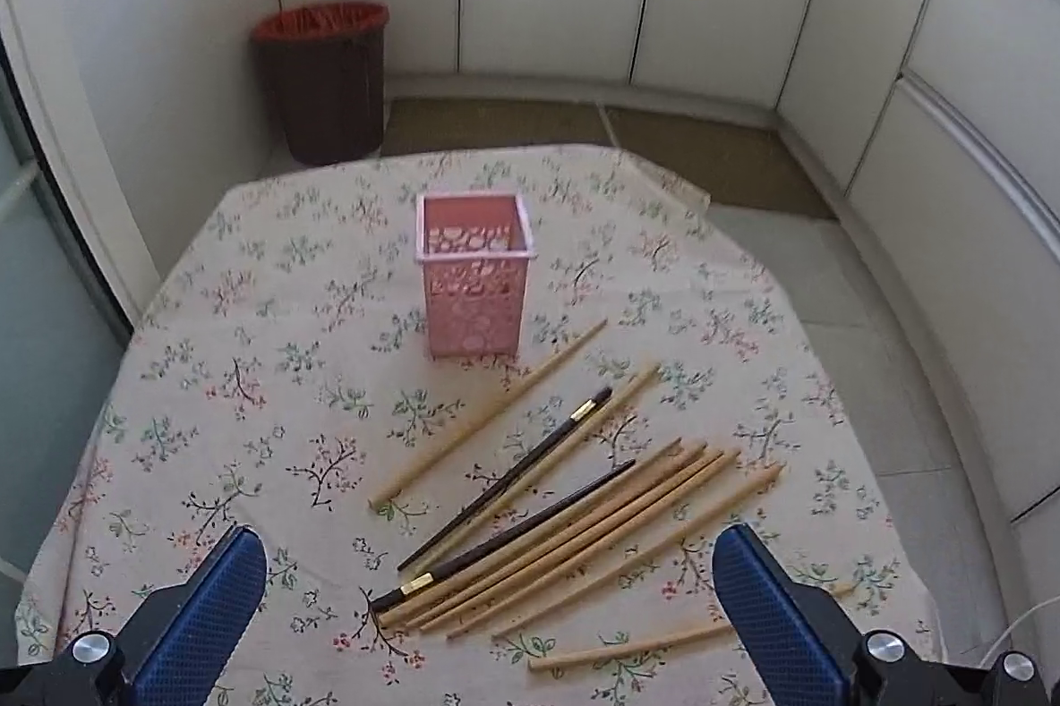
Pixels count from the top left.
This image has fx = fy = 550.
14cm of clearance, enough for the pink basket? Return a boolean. true
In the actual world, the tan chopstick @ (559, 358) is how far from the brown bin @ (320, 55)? 75.9cm
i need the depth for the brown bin 80.9cm
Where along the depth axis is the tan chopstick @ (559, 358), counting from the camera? 41.8cm
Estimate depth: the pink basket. 37.1cm
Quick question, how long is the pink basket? 11.9cm
